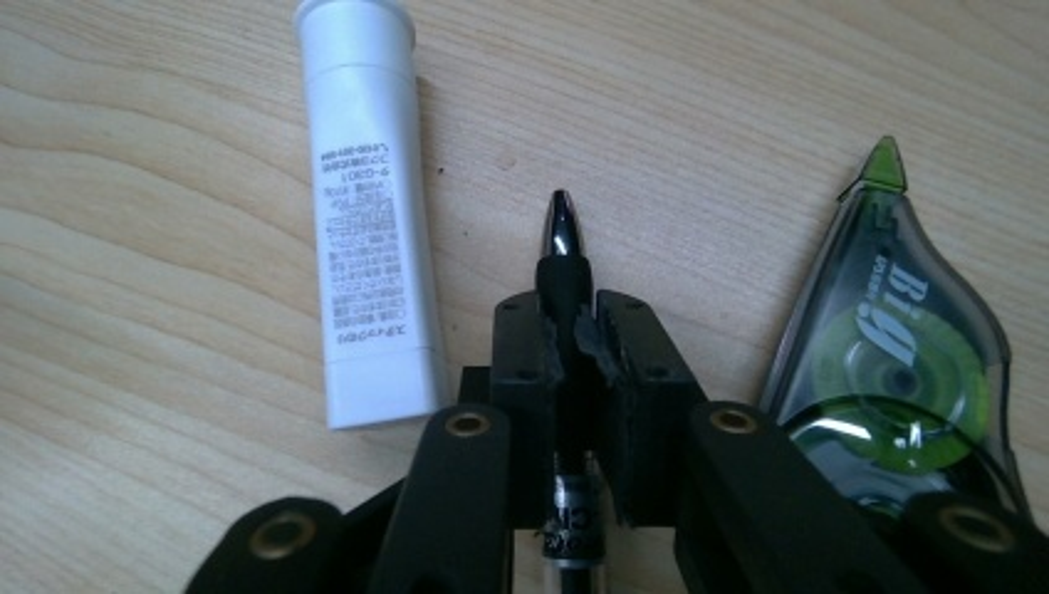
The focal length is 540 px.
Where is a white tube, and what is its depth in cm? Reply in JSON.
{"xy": [367, 233], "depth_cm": 10.0}
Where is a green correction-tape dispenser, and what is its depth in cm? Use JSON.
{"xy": [896, 360], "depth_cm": 9.8}
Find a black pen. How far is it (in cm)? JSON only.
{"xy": [562, 266], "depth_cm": 9.4}
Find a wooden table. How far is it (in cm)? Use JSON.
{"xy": [743, 112], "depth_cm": 12.9}
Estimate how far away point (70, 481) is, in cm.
11.1
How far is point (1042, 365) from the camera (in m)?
0.11
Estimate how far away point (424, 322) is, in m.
0.10
